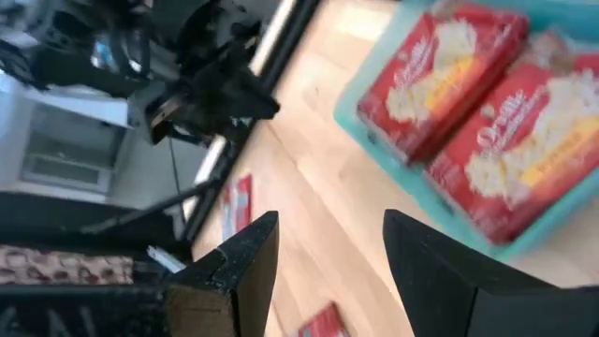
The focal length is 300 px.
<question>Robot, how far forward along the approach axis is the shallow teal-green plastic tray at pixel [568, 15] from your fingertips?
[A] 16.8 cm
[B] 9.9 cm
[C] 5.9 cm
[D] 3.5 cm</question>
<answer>A</answer>
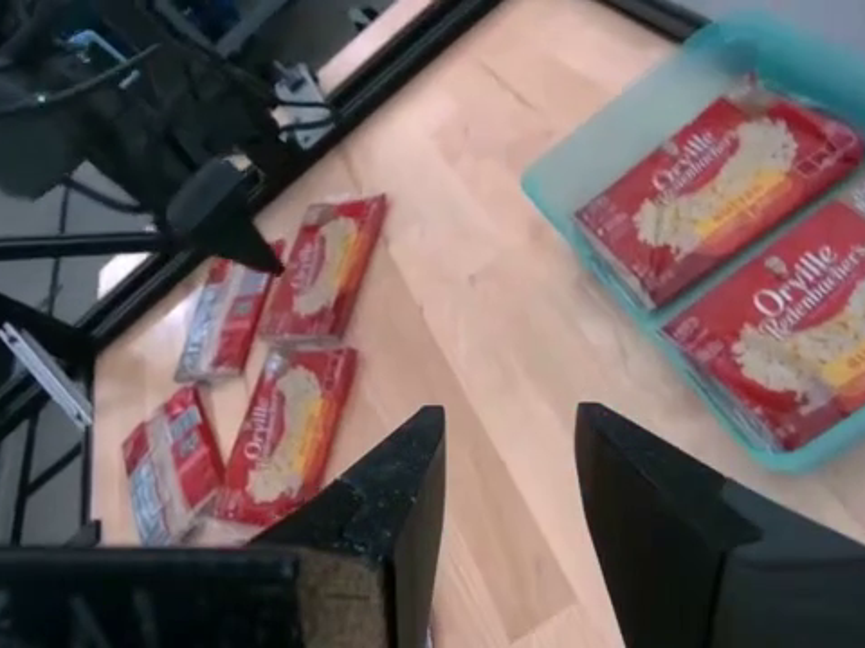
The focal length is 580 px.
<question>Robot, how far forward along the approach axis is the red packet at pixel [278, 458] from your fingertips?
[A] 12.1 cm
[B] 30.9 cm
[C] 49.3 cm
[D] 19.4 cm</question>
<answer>B</answer>
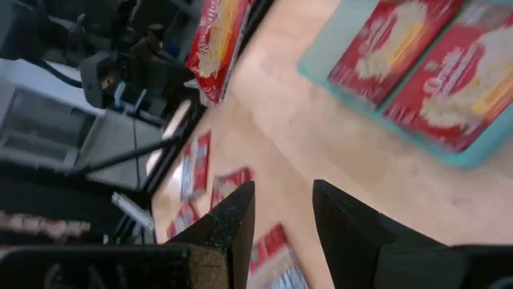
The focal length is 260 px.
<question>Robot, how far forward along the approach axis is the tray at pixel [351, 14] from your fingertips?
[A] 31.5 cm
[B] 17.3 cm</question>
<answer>A</answer>
